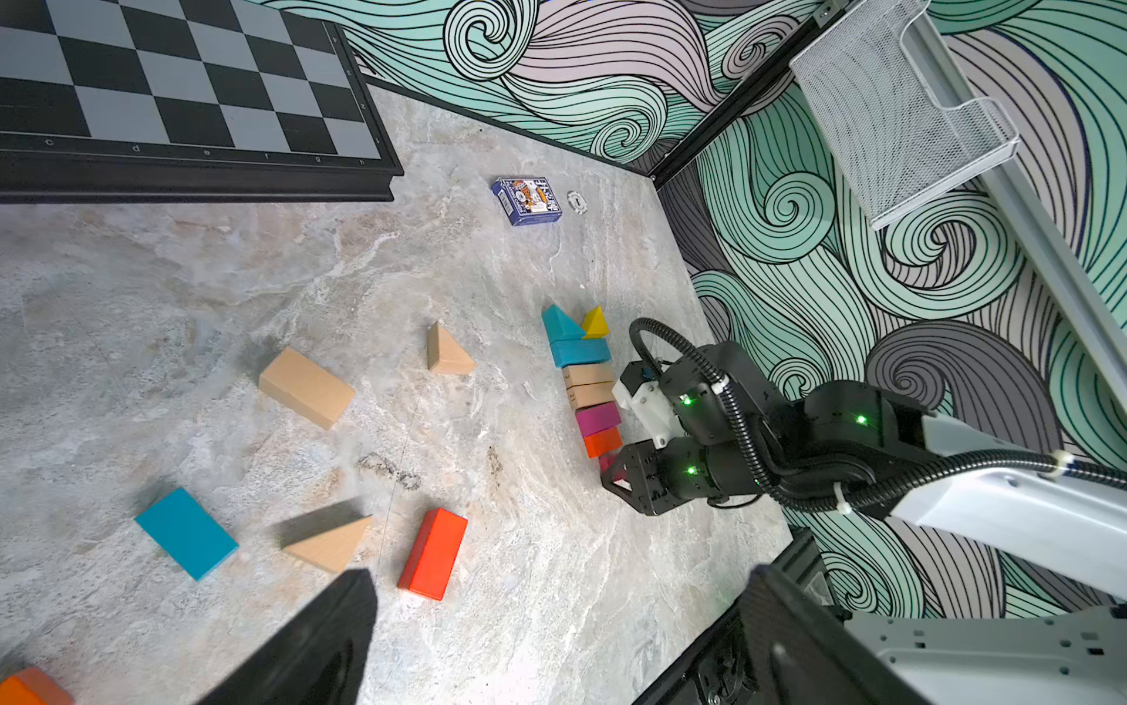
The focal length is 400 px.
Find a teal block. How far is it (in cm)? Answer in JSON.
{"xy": [178, 522], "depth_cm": 23.9}
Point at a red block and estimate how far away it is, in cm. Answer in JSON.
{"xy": [428, 568], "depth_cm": 30.5}
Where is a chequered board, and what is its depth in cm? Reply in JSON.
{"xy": [178, 79], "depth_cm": 31.0}
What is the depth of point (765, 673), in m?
0.085
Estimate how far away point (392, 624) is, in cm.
30.4
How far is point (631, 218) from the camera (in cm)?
72.3
